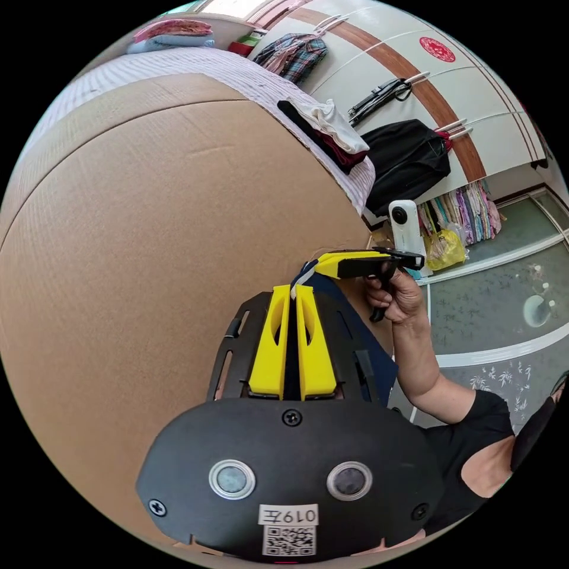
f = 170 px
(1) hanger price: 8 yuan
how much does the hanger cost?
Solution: the hanger costs 8 yuan.
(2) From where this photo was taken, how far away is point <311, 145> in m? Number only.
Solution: 0.434
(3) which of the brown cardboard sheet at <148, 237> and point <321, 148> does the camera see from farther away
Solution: point <321, 148>
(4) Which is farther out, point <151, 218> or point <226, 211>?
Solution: point <226, 211>
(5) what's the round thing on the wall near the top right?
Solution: it's a red circular decoration stuck on the white surface.
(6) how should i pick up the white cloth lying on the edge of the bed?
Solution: pinch a loose fold of it gently and lift straight up so it doesn't drag the darker clothes along.
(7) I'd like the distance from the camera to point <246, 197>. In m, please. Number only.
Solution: 0.244
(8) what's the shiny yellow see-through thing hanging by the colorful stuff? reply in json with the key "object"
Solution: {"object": "plastic bag"}
